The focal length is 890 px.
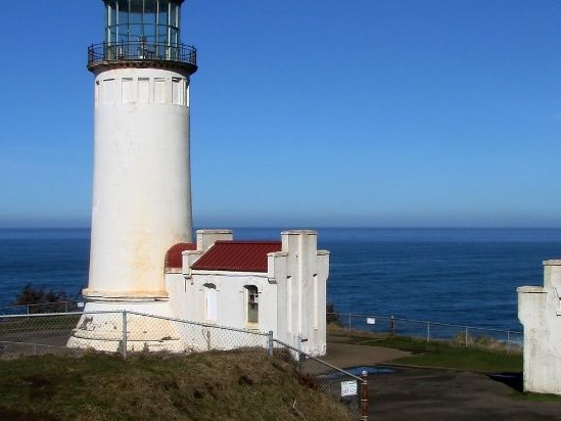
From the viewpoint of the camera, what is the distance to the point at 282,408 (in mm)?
14525

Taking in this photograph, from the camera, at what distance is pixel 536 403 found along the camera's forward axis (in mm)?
20462

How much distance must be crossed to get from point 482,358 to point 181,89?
41.3 feet

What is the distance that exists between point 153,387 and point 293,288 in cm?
1245

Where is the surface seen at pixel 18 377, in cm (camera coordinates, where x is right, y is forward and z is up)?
(-381, 1282, -243)

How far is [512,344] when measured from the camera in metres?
32.2

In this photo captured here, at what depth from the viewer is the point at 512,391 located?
2180 centimetres

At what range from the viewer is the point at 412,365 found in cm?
2622

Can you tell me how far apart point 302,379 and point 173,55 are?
12619mm

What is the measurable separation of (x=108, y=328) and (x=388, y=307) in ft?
140

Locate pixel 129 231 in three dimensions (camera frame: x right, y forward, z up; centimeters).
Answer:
(-435, 2546, -60)

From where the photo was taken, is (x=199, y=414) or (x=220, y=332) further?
(x=220, y=332)

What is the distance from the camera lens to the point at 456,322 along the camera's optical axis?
56723mm

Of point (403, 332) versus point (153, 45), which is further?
point (403, 332)

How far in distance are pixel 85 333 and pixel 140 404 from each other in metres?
12.9

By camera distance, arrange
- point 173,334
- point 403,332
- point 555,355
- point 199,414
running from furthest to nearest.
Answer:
1. point 403,332
2. point 173,334
3. point 555,355
4. point 199,414

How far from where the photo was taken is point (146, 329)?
2520cm

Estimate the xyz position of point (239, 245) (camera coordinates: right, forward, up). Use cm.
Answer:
(-120, 2598, -103)

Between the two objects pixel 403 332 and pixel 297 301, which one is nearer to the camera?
pixel 297 301

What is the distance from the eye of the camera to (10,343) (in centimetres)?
2095

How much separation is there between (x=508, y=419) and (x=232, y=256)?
967 cm

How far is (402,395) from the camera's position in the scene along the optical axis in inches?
822

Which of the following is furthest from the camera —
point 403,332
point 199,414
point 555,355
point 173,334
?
point 403,332
